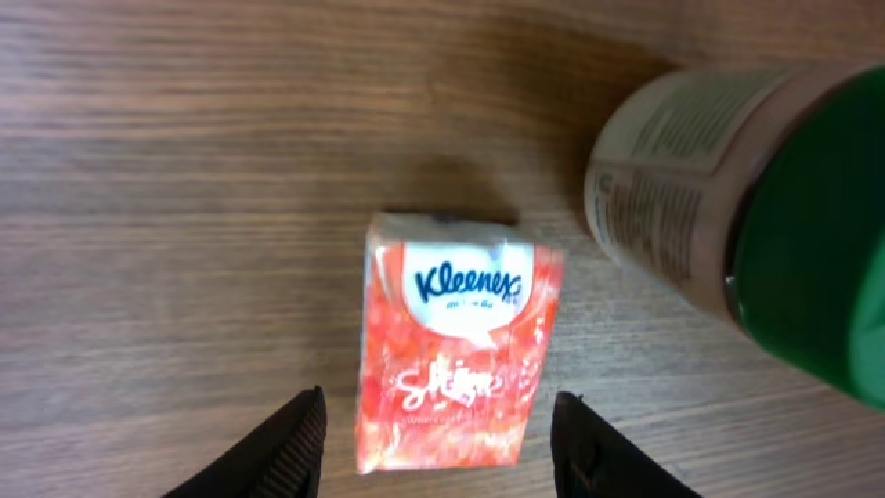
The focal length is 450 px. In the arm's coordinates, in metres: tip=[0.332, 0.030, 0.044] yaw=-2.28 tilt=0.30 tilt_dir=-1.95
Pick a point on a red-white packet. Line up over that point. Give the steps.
Red-white packet: pixel (462, 277)
Where the gripper would land: (413, 355)
Offset right in the image ≈ 0.013 m
Offset up in the image ≈ 0.020 m
Image right, in the arm's axes = (cos(yaw), sin(yaw)) = (cos(-2.28), sin(-2.28)) = (-0.651, -0.759)
Image up, in the arm's axes = (-sin(yaw), cos(yaw)) = (0.759, -0.651)
Move = offset right × image right + offset up × image up = 0.013 × (-0.651, -0.759) + 0.020 × (0.759, -0.651) = (0.007, -0.023) m
Target = tip + move = (0.332, 0.030) + (0.007, -0.023) = (0.339, 0.007) m
Distance to move = √(0.007² + (-0.023)²) = 0.024 m
Already lined up (within 0.02 m)? 0.024 ≥ 0.02, so no
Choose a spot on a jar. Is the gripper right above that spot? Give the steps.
Jar: pixel (736, 184)
Where the gripper would land: (413, 355)
Offset right in the image ≈ 0.060 m
Offset up in the image ≈ 0.047 m
Image right, in the arm's axes = (cos(yaw), sin(yaw)) = (cos(-2.28), sin(-2.28)) = (-0.651, -0.759)
Image up, in the arm's axes = (-sin(yaw), cos(yaw)) = (0.759, -0.651)
Move = offset right × image right + offset up × image up = 0.060 × (-0.651, -0.759) + 0.047 × (0.759, -0.651) = (-0.003, -0.076) m
Target = tip + move = (0.332, 0.030) + (-0.003, -0.076) = (0.329, -0.046) m
Distance to move = √((-0.003)² + (-0.076)²) = 0.076 m
Lined up (within 0.02 m)? 0.076 ≥ 0.02, so no
